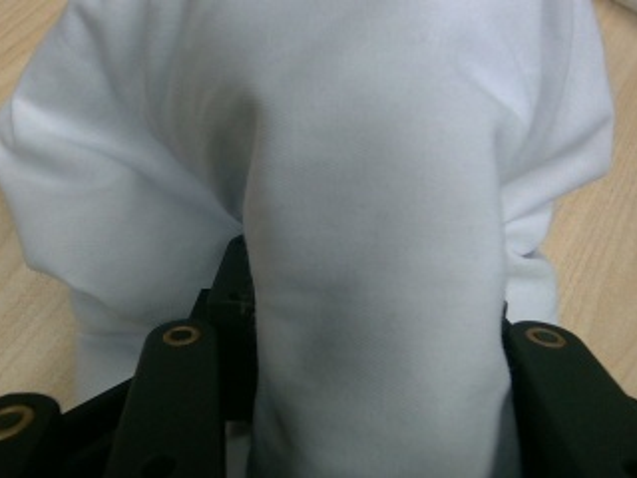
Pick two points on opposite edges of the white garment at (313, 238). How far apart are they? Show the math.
Physical span ≈ 13.1 cm
Endpoints: (20, 238), (542, 238)
Span in the image = 542 − 20 = 522 px
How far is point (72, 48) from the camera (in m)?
0.098
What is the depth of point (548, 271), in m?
0.122
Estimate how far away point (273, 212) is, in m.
0.062
